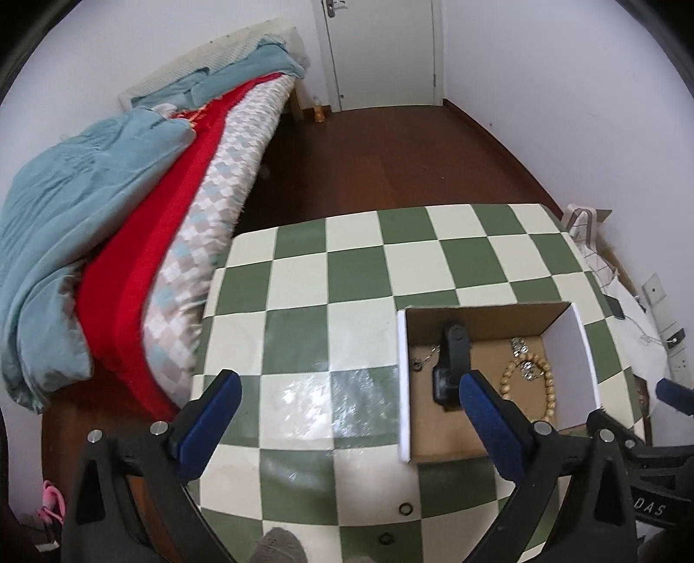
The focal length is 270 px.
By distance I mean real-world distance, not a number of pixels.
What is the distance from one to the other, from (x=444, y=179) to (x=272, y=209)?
2.699 feet

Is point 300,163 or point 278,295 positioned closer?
point 278,295

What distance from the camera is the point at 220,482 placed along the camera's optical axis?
0.200 metres

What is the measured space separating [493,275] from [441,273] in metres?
0.071

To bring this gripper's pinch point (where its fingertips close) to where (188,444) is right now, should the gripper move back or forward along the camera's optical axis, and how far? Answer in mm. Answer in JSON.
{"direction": "back", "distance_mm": 70}

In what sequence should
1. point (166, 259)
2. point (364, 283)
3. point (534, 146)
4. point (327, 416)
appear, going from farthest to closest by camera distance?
point (534, 146) → point (166, 259) → point (364, 283) → point (327, 416)

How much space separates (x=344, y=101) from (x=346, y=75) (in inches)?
9.34

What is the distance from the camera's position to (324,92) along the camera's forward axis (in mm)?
1635

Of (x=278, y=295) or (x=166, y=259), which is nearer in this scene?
(x=278, y=295)

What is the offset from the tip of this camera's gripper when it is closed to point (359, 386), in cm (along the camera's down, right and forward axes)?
(5.6, 1.0, 11.9)

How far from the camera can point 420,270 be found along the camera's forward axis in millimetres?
316

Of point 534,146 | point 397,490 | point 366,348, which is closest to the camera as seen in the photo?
point 397,490

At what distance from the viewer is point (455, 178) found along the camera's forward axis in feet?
3.722

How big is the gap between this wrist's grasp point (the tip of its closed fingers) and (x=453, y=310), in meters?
0.118

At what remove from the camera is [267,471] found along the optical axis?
0.209 metres

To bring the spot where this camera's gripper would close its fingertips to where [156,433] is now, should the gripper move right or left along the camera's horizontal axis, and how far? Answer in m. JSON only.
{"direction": "left", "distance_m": 0.061}

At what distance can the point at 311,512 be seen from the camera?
18.4cm

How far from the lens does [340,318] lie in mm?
294

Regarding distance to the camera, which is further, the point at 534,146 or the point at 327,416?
the point at 534,146

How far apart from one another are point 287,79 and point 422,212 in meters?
1.438

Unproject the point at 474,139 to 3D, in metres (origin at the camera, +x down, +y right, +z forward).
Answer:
(-1.007, 0.808, 1.376)

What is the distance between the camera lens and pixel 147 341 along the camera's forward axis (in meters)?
0.282

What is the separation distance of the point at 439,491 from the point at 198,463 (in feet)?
0.711

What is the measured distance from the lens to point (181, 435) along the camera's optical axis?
0.201ft

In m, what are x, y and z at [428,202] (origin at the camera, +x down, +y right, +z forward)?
(-0.392, 0.333, 1.049)

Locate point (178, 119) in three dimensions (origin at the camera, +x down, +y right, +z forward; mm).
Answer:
(-550, -540, 571)

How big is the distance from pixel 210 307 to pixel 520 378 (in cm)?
38.6
